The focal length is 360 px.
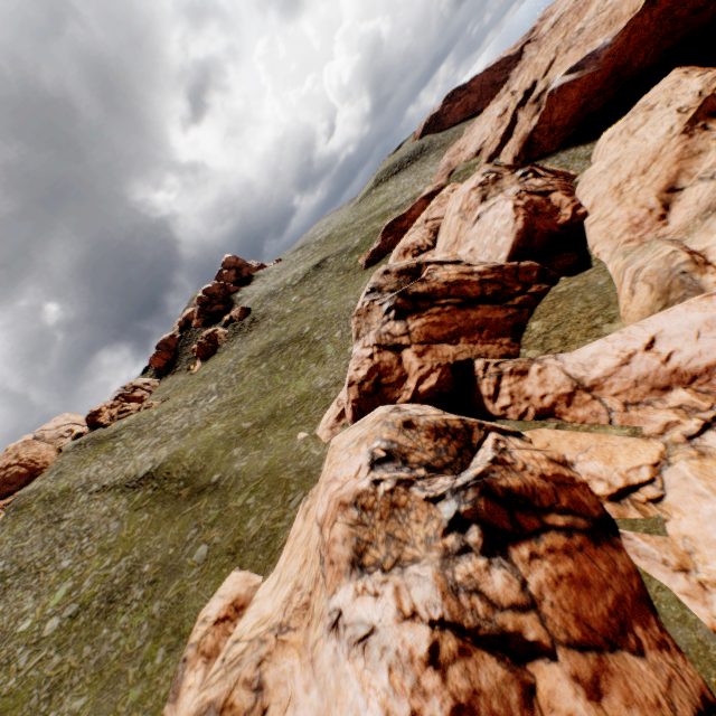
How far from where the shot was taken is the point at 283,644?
13.9 m

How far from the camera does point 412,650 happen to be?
29.7 feet

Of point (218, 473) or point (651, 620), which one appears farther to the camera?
point (218, 473)

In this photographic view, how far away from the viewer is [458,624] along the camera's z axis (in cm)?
924

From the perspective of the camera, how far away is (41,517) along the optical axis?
39.2 m

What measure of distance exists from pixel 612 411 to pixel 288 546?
1789cm

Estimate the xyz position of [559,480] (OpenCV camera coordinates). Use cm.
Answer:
(767, 465, 1359)

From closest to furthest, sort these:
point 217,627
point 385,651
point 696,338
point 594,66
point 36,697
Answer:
point 385,651
point 696,338
point 217,627
point 36,697
point 594,66

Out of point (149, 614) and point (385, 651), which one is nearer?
point (385, 651)

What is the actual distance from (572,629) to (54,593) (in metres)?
37.7

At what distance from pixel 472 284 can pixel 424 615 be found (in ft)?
66.4

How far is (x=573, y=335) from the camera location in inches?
800

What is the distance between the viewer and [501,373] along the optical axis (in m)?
19.8

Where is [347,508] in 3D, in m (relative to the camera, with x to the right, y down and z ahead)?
(-0.39, 5.50, 13.09)

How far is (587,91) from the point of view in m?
37.9

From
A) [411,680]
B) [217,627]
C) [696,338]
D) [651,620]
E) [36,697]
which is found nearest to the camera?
[411,680]

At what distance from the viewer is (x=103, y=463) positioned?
43312mm

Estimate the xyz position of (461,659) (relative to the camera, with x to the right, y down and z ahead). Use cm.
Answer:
(252, 735, 873)

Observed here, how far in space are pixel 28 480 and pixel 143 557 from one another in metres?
36.6

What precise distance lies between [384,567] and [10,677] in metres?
31.0

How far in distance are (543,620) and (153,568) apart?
88.6 ft

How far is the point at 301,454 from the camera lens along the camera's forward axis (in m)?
26.9

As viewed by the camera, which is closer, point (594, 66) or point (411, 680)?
point (411, 680)
